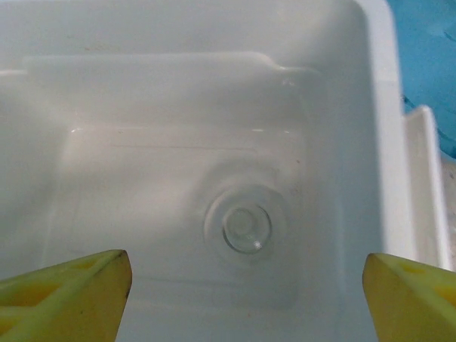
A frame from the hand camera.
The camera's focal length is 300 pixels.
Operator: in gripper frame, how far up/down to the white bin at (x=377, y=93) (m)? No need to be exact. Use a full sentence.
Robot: The TCP, moving up or down in the gripper's frame to center on the white bin at (x=377, y=93), needs to go 0.04 m up.
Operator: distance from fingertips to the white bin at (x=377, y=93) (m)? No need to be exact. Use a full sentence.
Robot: From the fingertips, the distance to the white bin at (x=377, y=93) comes to 0.10 m.
